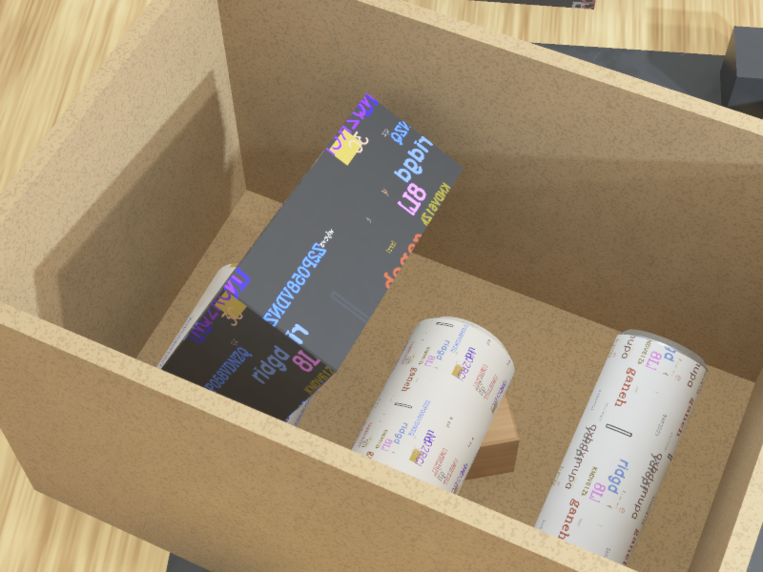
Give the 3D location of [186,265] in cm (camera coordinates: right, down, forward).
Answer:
(-12.7, -1.3, 85.7)

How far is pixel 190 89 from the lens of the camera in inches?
30.18

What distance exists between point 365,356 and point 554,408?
4.84 inches

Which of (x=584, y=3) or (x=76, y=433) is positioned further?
(x=584, y=3)

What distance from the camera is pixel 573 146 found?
721 millimetres

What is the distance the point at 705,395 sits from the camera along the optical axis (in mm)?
818

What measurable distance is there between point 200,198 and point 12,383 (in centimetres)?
22.3

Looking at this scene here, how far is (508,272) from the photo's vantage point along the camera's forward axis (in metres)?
0.846

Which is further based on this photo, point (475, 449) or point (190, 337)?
point (475, 449)

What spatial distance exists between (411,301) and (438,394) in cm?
16.5

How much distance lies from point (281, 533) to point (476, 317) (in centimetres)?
24.8

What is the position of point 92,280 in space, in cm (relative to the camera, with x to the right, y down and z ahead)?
(-16.2, -0.3, 73.9)

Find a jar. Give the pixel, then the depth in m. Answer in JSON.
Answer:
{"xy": [438, 402], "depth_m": 0.696}

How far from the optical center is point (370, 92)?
762mm

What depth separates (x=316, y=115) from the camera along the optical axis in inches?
31.64

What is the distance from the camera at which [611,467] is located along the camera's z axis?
691 millimetres

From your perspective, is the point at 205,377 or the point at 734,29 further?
the point at 734,29

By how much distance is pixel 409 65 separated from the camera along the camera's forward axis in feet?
2.387
